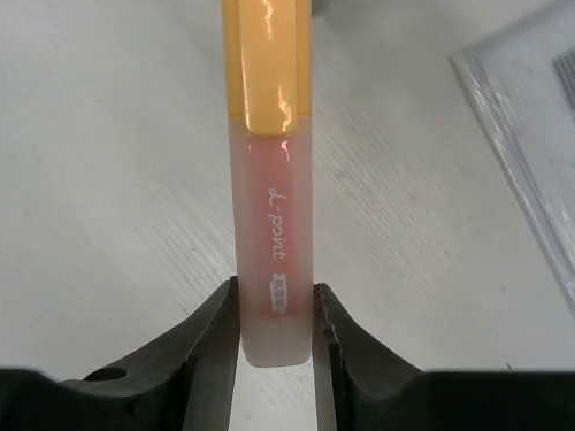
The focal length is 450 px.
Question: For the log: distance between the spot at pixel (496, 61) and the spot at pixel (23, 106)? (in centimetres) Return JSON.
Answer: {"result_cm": 28.4}

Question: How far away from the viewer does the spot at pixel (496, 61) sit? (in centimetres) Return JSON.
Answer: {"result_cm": 26.6}

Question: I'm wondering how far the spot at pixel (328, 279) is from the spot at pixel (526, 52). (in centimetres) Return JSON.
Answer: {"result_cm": 17.8}

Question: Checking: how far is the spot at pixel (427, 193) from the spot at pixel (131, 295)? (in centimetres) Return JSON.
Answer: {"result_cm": 19.5}

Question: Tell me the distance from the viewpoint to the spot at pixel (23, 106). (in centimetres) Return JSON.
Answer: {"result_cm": 27.8}

